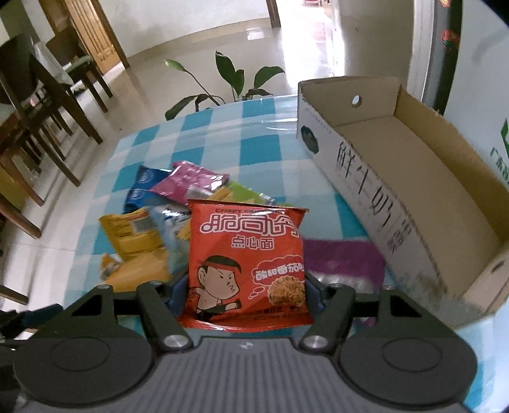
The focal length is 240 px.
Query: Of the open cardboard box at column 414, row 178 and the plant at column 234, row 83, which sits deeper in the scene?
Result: the plant
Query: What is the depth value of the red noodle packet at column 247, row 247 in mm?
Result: 135 mm
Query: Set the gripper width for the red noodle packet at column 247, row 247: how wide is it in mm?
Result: 65 mm
